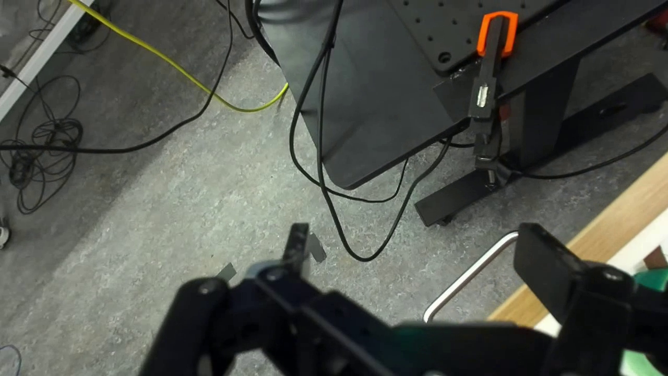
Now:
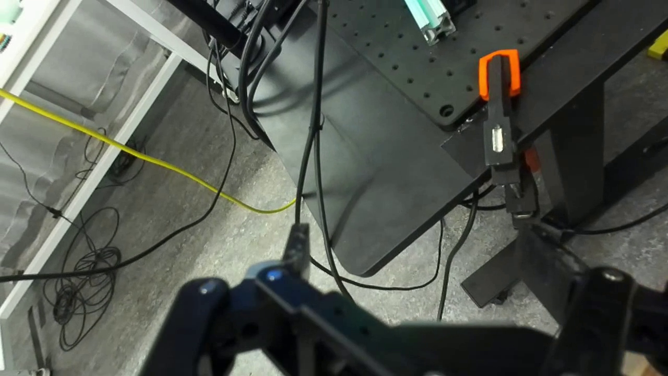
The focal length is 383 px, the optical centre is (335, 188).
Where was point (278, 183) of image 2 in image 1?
[256, 82]
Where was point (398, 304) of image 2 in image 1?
[356, 213]
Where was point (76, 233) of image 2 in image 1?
[31, 97]
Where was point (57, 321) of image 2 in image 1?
[13, 185]
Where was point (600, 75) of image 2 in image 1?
[578, 53]
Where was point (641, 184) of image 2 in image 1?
[589, 141]
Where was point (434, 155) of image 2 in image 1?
[425, 96]
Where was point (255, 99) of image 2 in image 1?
[262, 2]
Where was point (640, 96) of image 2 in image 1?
[615, 58]
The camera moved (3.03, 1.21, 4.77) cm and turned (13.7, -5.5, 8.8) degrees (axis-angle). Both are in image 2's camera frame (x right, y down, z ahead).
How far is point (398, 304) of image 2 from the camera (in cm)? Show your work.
Match in image 1: (356, 213)
Lens distortion: small
Corrected for the turn = (356, 213) rotated by (-13.7, 5.5, -8.8) degrees = (406, 302)
Disparity in x = 406 − 398 = 8 px, too small to triangulate
Estimated depth ≈ 104.2 cm
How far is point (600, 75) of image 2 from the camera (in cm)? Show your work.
Match in image 1: (578, 53)
Lens distortion: small
Corrected for the turn = (578, 53) rotated by (-13.7, 5.5, -8.8) degrees = (597, 107)
Disparity in y = 107 − 75 = 32 px
Pixels from centre = 107 − 188 = -81 px
Depth = (focal length × move down − pixels from centre × move ahead) / disparity = (383 × 1.21 − (-81) × 4.77) / 32 = (463.43 − (-386.37)) / 32 = 849.8 / 32 = 26.6 cm
